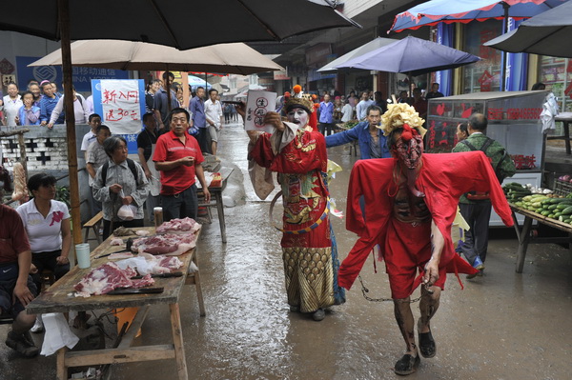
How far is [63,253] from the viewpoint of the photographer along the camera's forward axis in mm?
4453

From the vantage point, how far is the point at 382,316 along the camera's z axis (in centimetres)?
475

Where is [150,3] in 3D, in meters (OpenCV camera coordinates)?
(-1.02, -1.40, 3.82)

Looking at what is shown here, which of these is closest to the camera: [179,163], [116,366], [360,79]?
[116,366]

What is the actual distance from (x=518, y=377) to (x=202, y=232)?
520 centimetres

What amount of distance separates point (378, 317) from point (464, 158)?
5.97 feet

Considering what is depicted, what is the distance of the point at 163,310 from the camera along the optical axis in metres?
5.02

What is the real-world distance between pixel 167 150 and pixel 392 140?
9.86 feet

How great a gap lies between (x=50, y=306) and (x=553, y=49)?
6951 millimetres

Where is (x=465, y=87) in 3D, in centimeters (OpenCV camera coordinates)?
(513, -294, 1458)

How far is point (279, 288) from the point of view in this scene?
5523mm

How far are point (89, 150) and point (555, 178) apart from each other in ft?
21.8

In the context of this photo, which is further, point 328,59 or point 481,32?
point 328,59

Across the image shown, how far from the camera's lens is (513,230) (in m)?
7.33

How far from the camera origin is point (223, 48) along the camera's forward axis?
6.64 metres

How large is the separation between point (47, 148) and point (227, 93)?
207 ft

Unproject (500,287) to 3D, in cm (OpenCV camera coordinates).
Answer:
(229, 104, 545)

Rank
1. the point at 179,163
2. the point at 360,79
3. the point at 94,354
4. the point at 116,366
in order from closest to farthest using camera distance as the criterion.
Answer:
the point at 94,354
the point at 116,366
the point at 179,163
the point at 360,79

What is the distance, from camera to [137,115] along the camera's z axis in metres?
8.98

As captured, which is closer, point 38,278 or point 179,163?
point 38,278

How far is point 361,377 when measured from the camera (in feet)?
12.2

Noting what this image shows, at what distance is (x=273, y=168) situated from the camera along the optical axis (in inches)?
178

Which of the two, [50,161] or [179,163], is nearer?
[179,163]
